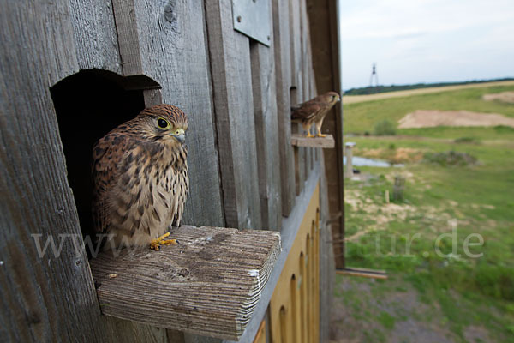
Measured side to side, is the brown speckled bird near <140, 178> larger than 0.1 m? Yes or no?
Yes.

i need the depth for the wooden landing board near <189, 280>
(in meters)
About 0.423 m.

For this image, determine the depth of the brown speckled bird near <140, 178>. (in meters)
About 0.502 m.

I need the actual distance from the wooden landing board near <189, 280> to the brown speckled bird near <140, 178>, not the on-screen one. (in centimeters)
About 16.8 cm.

